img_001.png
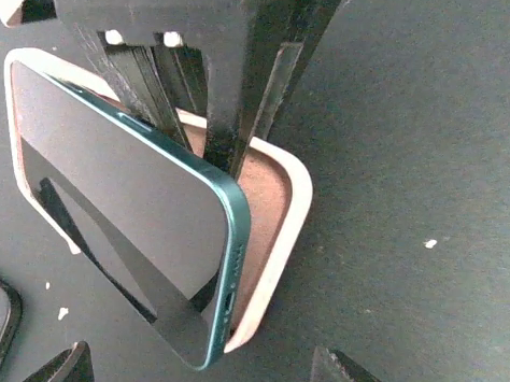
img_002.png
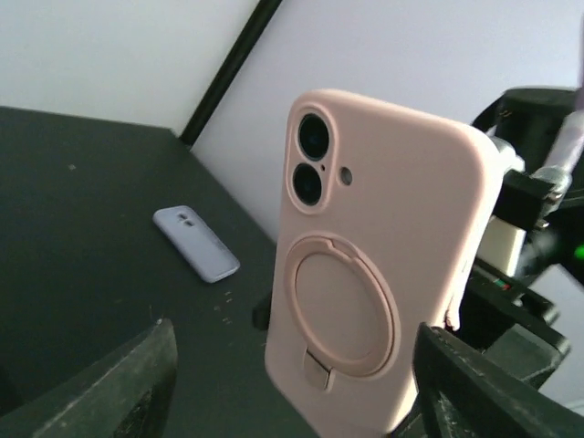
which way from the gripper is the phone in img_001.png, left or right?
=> Left
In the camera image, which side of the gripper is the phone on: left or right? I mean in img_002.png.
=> Right
